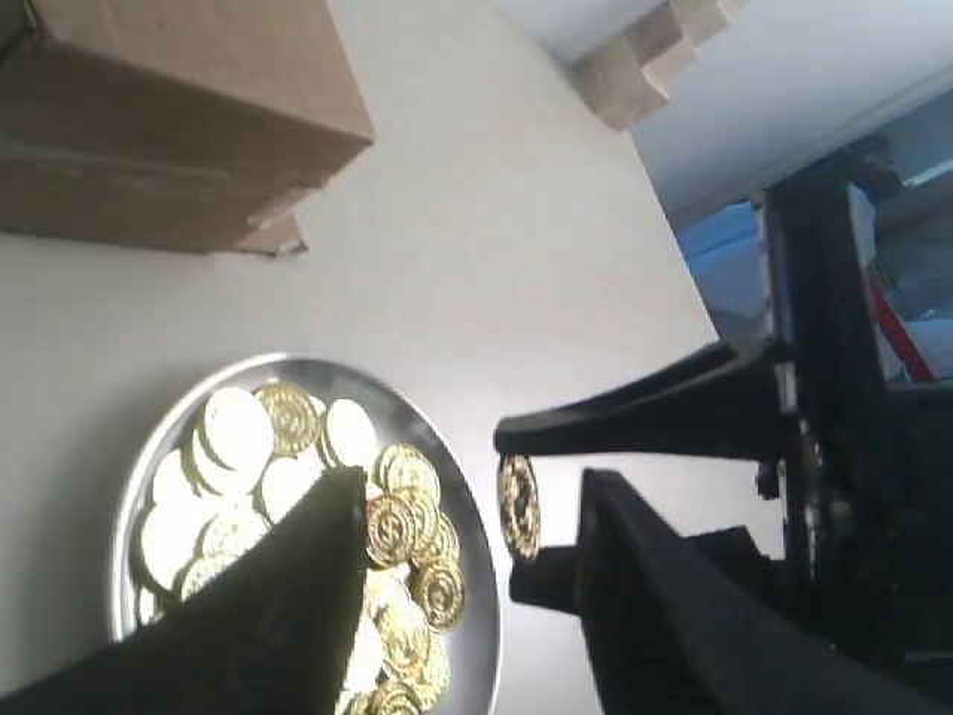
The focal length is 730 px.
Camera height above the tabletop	251 millimetres
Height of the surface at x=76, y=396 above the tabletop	0 millimetres
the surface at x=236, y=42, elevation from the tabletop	104 millimetres
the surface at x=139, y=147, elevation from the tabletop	69 millimetres
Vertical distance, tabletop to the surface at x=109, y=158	61 millimetres
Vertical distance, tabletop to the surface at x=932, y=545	224 millimetres
